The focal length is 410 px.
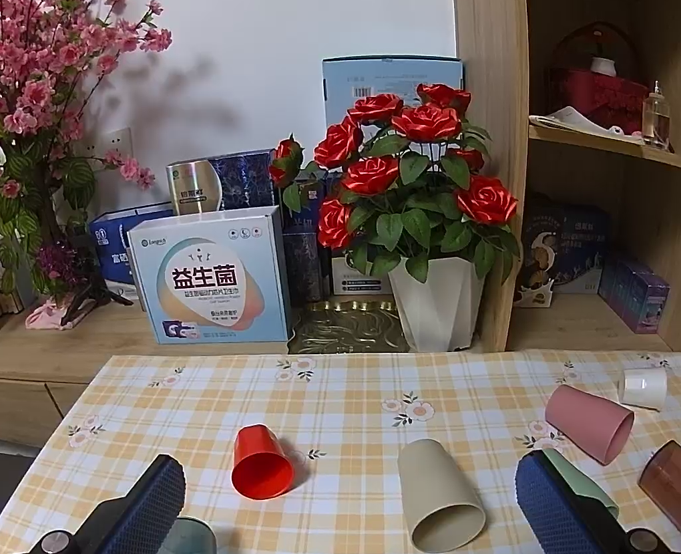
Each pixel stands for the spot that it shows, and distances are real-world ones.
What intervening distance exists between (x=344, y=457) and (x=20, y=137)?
937 mm

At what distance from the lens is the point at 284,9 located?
766 mm

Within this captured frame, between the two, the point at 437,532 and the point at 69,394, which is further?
the point at 69,394

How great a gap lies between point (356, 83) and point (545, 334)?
0.603 metres

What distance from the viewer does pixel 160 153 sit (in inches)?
35.78

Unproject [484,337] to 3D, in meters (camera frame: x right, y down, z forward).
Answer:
(0.244, 0.099, 0.664)

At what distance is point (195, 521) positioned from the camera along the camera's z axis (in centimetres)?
30.3

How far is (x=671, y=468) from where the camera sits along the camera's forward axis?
0.299 meters

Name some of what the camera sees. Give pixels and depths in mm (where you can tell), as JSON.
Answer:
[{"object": "pink blossom plant", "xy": [16, 126]}, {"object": "red rose pot", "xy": [433, 293]}, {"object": "boxed product", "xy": [211, 281], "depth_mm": 700}]

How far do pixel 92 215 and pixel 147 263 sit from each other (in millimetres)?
461

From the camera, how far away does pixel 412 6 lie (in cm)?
74.4

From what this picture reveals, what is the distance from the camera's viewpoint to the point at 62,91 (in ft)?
2.408

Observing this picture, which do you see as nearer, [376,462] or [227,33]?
[376,462]

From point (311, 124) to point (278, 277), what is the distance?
38.2cm

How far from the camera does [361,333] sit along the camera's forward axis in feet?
2.484

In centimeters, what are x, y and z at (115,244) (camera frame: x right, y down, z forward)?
(-54.8, -9.6, 89.9)

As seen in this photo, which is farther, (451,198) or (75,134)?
(75,134)

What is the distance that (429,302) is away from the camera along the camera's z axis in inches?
24.12
